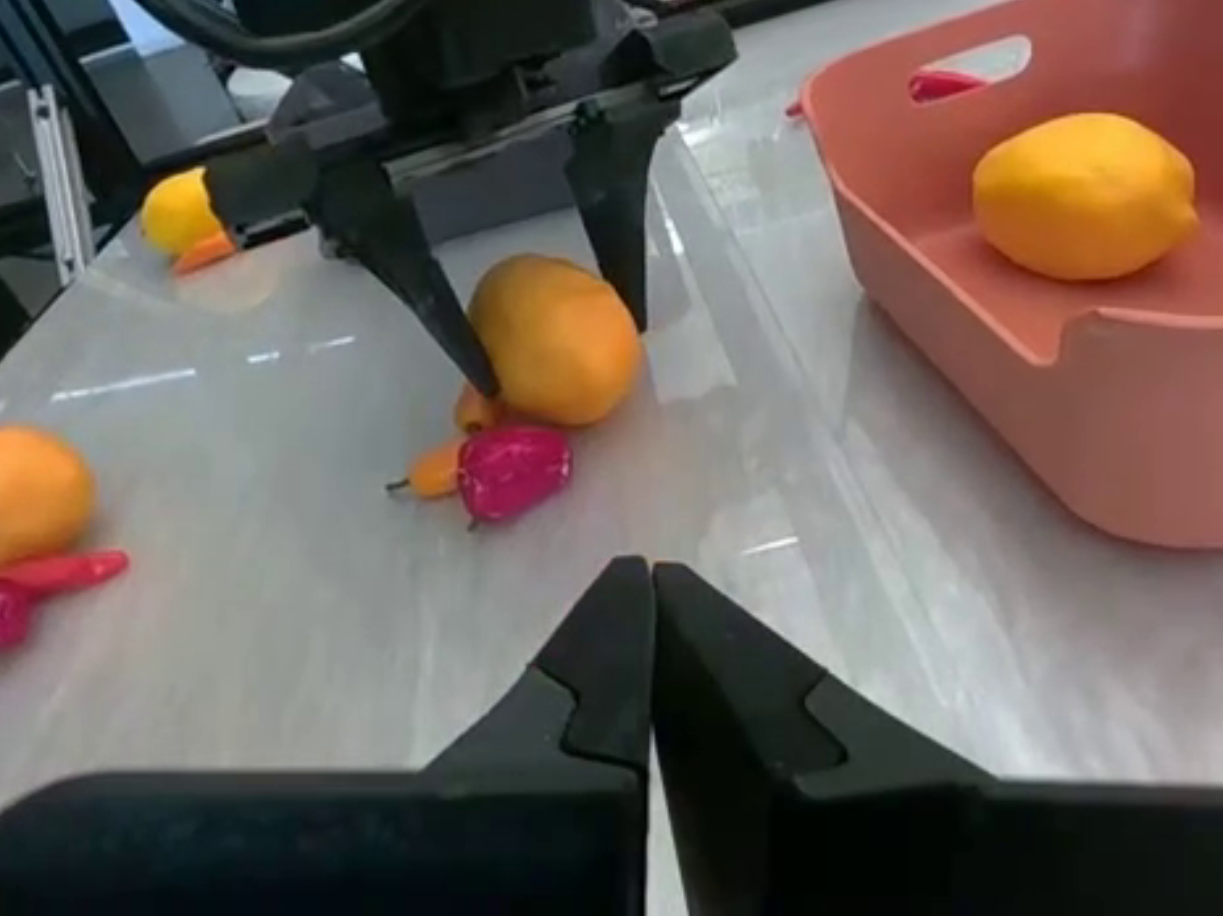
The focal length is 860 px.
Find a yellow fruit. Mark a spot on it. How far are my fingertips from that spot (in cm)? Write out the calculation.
Where the fingertips would meet: at (659, 591), depth ≈ 10.9 cm
Yellow fruit: at (1084, 182), depth ≈ 27.2 cm
Ahead = object depth − fingertip depth = 27.2 − 10.9 = 16.3 cm
Right of the fingertips ≈ 15.3 cm
Down from the fingertips ≈ -10.3 cm
Distance = √(ahead² + right² + down²) = √(16.3² + 15.3² + (-10.3)²) = 24.6 cm
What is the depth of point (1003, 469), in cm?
25.0
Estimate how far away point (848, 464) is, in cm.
26.7
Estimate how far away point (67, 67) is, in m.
0.629
